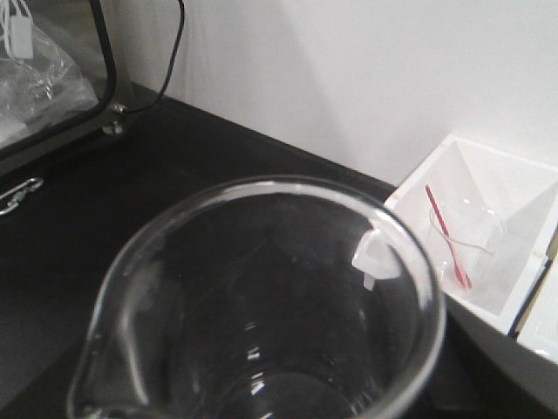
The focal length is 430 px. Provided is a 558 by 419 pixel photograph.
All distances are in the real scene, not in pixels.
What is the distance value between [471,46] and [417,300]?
0.494 metres

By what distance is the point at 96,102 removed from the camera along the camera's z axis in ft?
2.486

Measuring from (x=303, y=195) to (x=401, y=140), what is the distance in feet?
1.792

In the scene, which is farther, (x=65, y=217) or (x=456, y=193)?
(x=65, y=217)

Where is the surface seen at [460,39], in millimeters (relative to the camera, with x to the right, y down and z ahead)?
(213, -181, 506)

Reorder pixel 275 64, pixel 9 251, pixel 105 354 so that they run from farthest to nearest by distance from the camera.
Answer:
pixel 275 64, pixel 9 251, pixel 105 354

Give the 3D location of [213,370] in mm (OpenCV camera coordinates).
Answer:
(-16, 45, 109)

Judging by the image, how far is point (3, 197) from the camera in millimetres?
635

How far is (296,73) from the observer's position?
67.5 centimetres

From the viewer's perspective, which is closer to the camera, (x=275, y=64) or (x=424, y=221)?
(x=424, y=221)

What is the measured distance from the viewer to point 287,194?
0.107 metres

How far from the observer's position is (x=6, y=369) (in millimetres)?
436

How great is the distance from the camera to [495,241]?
1.600 feet

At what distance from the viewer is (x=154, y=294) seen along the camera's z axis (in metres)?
0.099

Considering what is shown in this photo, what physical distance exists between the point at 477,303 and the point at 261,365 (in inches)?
16.20

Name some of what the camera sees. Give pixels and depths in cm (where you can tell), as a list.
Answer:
- beaker (254, 305)
- red stirrer (449, 236): 47.2 cm
- plastic bag (52, 78): 75.1 cm

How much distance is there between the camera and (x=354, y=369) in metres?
0.109

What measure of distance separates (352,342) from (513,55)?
19.02 inches
